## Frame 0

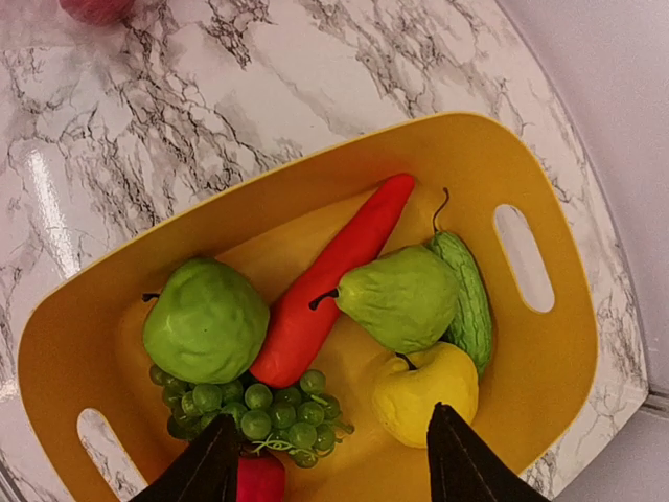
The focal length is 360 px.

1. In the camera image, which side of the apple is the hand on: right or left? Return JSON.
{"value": "left"}
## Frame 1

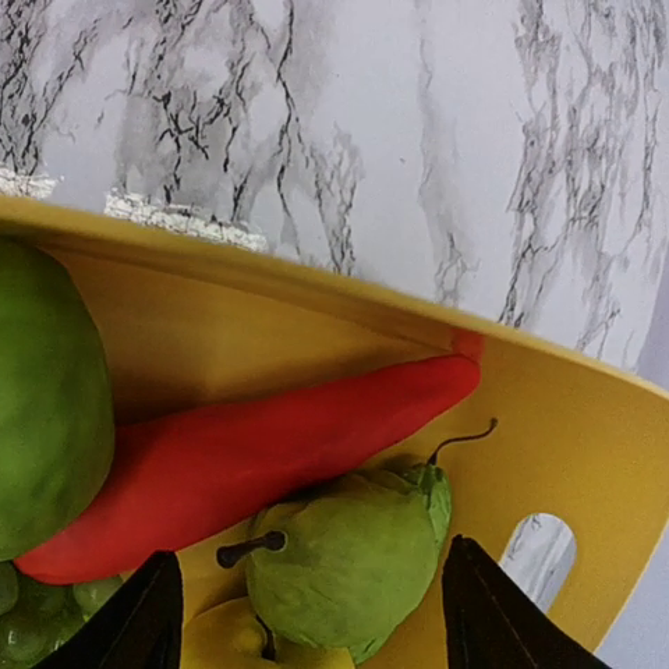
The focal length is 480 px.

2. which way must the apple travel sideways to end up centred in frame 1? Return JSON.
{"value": "right"}
